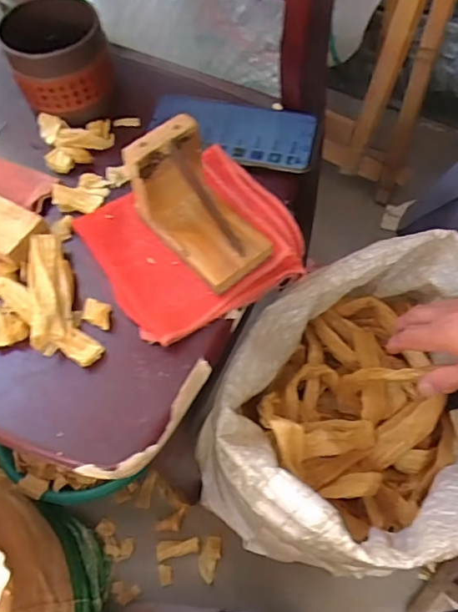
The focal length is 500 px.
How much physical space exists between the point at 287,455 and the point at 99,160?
0.327 m

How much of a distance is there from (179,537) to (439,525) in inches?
16.45

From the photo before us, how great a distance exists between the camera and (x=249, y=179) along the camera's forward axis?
0.461 m

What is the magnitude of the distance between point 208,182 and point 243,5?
34.6 cm

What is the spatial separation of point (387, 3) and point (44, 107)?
0.580m

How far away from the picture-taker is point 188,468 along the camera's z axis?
0.686 meters

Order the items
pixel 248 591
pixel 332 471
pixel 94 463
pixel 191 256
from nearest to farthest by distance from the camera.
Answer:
pixel 94 463 → pixel 191 256 → pixel 332 471 → pixel 248 591

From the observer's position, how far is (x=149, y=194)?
400mm

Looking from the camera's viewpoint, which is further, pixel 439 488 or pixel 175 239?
pixel 439 488

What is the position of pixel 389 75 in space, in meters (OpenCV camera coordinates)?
(0.241, -0.345, 0.772)

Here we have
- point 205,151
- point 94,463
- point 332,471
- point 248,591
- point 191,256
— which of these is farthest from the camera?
point 248,591

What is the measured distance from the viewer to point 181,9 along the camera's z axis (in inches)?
25.15

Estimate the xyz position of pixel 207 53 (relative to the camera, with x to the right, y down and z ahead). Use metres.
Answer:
(-0.029, -0.342, 0.702)

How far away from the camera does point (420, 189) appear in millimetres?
963

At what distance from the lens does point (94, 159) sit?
49.1 cm

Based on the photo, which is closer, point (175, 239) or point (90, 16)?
point (175, 239)

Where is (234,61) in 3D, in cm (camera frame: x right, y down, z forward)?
(0.8, -33.7, 71.4)

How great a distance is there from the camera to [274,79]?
2.366 ft

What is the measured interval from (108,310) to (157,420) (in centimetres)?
9.9

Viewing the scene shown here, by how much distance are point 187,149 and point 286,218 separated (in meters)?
0.106

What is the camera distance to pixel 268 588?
0.696 meters

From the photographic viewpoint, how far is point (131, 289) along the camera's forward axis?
40.4 cm

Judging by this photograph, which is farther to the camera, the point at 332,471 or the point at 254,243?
the point at 332,471
